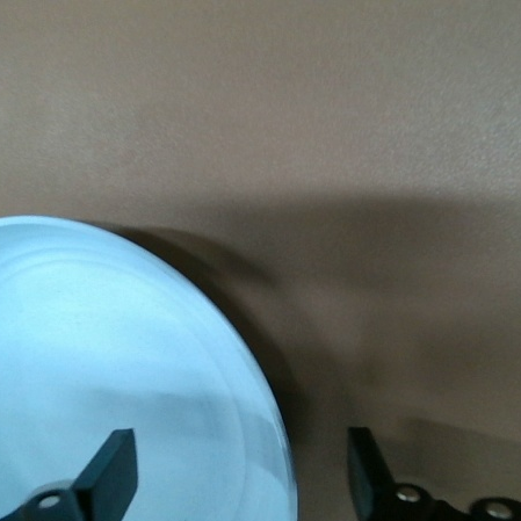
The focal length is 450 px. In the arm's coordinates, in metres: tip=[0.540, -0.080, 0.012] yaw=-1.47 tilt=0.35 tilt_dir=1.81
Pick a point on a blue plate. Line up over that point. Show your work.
Blue plate: pixel (72, 371)
Spot straight below the gripper: (248, 434)
Offset right in the image ≈ -0.087 m
Offset up in the image ≈ 0.013 m
Image right, in the arm's axes = (cos(yaw), sin(yaw)) = (cos(-1.47), sin(-1.47)) = (0.101, -0.995)
Image up, in the arm's axes = (-sin(yaw), cos(yaw)) = (0.995, 0.101)
Move = offset right × image right + offset up × image up = -0.087 × (0.101, -0.995) + 0.013 × (0.995, 0.101) = (0.004, 0.088) m
Goal = tip + move = (0.540, -0.080) + (0.004, 0.088) = (0.544, 0.008) m
Length of the move = √(0.004² + 0.088²) = 0.088 m
Lined up to begin with (within 0.02 m)? 0.088 ≥ 0.02, so no
